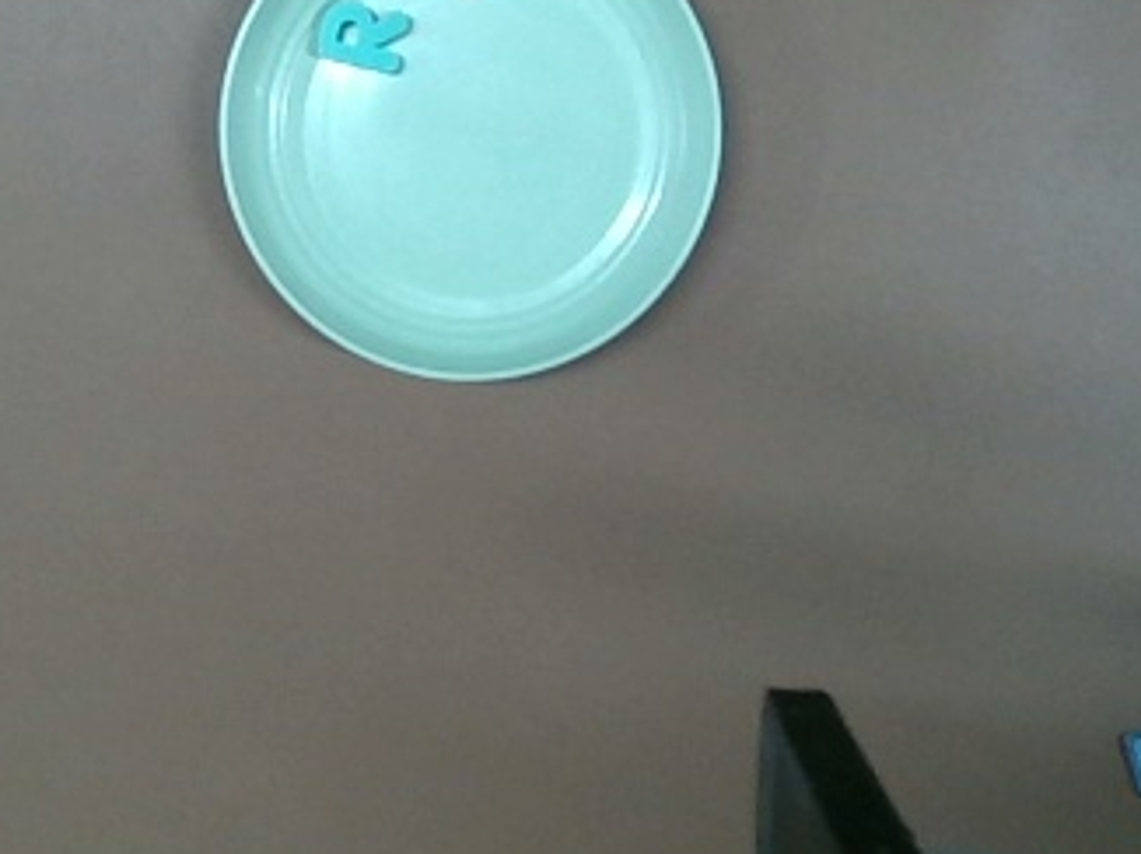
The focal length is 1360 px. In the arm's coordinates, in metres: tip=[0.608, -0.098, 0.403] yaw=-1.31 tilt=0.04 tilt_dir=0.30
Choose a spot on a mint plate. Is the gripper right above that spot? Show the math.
Mint plate: pixel (526, 194)
Spot straight below the gripper: (427, 349)
Offset right in the picture: about 0.042 m
Offset up in the picture: about 0.062 m
Picture right, in the arm's axes = (cos(yaw), sin(yaw)) = (cos(-1.31), sin(-1.31)) = (0.258, -0.966)
Picture up, in the arm's axes = (-sin(yaw), cos(yaw)) = (0.966, 0.258)
Move = offset right * picture right + offset up * picture up = 0.042 * (0.258, -0.966) + 0.062 * (0.966, 0.258) = (0.071, -0.025) m
New position = tip + move = (0.608, -0.098) + (0.071, -0.025) = (0.679, -0.123) m
Distance to move = sqrt(0.071^2 + (-0.025)^2) = 0.075 m
Lined up (within 0.02 m)? 0.075 >= 0.02, so no
